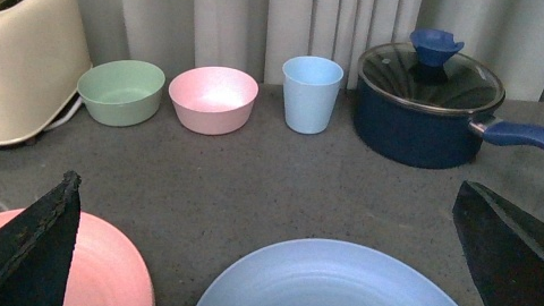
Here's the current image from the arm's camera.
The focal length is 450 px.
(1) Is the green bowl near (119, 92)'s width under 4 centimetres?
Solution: no
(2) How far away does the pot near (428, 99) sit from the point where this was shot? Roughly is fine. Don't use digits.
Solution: forty-nine centimetres
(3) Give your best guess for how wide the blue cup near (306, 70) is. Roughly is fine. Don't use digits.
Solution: six centimetres
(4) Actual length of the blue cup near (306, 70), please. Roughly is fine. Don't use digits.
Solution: ten centimetres
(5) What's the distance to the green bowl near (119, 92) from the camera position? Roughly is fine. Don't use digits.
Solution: sixty-five centimetres
